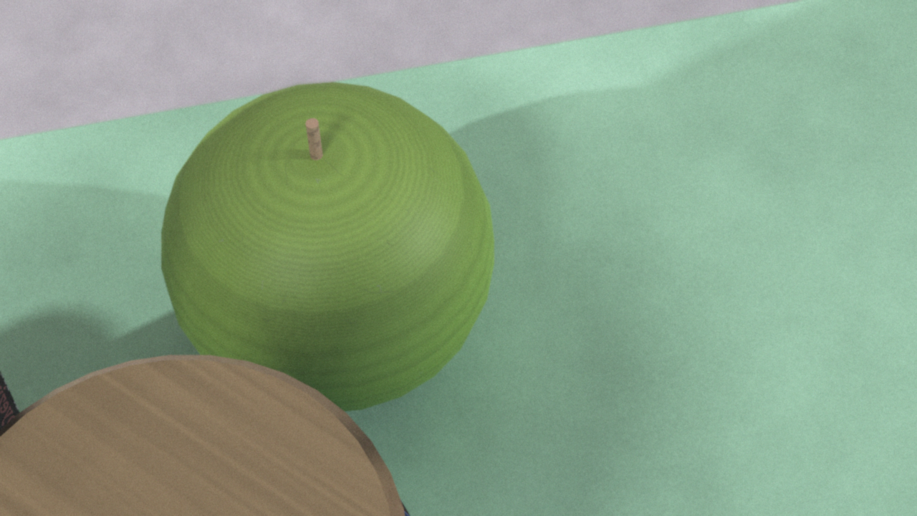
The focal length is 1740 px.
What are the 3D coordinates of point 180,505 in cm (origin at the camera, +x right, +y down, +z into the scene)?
(-3.7, 3.3, 23.0)

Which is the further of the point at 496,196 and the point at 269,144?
the point at 496,196

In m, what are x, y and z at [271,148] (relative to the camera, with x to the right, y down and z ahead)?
(-0.037, -0.022, 0.345)

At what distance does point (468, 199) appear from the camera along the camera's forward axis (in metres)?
0.354

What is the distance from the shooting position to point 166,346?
0.395m

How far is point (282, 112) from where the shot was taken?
35.1 centimetres

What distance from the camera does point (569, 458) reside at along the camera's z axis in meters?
0.377

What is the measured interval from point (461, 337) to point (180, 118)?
0.367ft

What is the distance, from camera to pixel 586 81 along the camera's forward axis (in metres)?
0.436

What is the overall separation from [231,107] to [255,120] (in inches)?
3.27

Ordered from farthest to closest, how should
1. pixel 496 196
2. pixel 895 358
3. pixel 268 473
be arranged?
pixel 496 196
pixel 895 358
pixel 268 473

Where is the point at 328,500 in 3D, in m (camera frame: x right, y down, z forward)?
(-0.017, 0.032, 0.231)

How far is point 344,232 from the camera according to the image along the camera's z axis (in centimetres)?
33.6

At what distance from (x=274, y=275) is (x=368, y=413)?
59mm

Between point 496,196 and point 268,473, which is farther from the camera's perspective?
point 496,196

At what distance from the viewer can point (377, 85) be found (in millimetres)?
436

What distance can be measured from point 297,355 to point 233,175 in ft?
0.125

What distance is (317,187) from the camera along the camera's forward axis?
339 mm

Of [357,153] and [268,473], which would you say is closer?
[268,473]

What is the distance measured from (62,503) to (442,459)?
0.509 feet

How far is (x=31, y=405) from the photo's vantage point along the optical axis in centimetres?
24.1

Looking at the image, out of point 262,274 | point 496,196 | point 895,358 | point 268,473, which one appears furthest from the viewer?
point 496,196

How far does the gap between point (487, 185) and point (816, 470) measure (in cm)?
10.4
